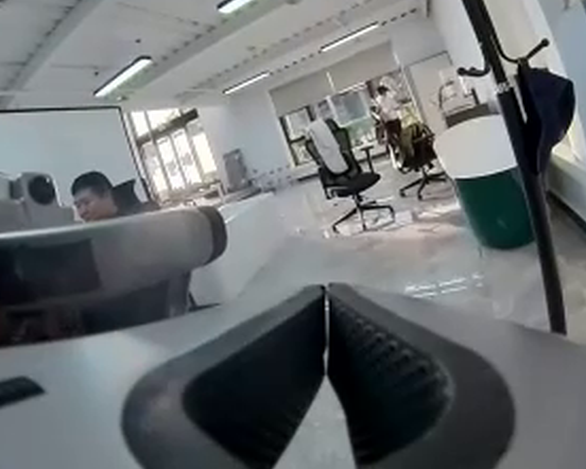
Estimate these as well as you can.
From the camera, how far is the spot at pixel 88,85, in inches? About 153.3in
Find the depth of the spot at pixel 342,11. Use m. About 3.536m
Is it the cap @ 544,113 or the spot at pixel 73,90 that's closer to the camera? The cap @ 544,113
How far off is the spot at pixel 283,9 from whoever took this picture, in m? About 3.334m
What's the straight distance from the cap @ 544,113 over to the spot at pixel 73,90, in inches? About 204.2in
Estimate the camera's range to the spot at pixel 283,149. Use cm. About 445.0cm
